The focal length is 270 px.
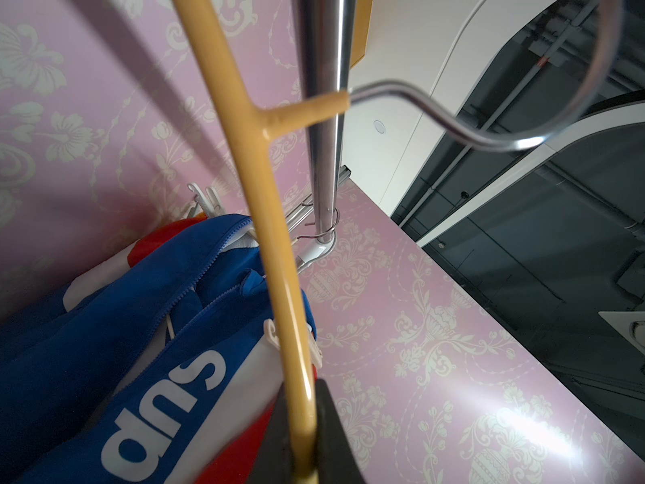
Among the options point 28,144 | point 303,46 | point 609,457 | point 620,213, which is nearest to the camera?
point 303,46

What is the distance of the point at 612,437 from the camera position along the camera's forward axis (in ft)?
2.254

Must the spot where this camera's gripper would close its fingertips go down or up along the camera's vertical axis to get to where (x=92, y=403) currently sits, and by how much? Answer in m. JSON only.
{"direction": "down", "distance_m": 0.090}

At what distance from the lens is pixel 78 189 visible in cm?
27.2

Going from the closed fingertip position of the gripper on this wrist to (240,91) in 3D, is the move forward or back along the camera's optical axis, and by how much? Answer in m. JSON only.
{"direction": "back", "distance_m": 0.040}

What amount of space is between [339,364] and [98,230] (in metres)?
0.604

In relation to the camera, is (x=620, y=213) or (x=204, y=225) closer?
(x=204, y=225)

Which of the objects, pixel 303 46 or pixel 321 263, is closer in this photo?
pixel 303 46

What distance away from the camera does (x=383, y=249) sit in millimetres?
793

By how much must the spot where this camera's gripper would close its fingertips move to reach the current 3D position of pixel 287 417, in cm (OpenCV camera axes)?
(-0.3, -0.4, -2.1)

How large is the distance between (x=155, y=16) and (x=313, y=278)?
2.068 ft

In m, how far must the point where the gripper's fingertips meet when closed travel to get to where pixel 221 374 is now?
0.128

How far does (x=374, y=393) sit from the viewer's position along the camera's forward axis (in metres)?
0.709

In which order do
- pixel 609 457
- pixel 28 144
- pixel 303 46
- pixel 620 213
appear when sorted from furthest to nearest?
pixel 620 213, pixel 609 457, pixel 28 144, pixel 303 46

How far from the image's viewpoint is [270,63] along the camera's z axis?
13.89 inches

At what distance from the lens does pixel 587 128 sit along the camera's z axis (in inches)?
51.70

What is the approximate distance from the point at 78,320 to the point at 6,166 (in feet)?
0.453

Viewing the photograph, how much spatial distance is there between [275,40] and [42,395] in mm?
420

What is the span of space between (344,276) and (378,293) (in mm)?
103

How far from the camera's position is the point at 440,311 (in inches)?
29.72

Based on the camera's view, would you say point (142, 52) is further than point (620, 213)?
No

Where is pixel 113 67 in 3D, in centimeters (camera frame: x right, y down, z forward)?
(-18.3, -14.3, 22.3)

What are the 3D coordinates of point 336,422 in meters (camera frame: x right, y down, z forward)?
(0.003, 0.046, 0.074)

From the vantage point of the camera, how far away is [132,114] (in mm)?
263

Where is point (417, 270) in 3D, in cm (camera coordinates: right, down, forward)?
(26.3, 7.5, 78.0)

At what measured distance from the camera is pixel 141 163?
0.308 meters

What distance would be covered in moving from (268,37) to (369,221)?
0.558m
